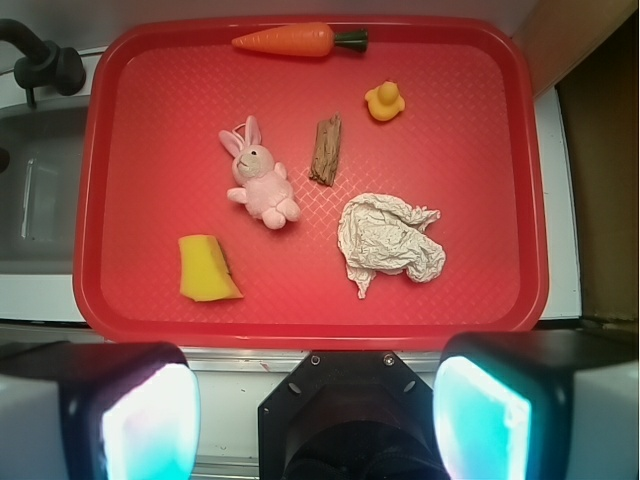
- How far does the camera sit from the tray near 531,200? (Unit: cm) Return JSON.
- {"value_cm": 27.7}
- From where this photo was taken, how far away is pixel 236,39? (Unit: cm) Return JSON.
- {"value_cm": 30.5}
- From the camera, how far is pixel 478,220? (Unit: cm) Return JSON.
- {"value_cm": 28.8}
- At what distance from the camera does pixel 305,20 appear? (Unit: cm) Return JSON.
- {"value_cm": 29.8}
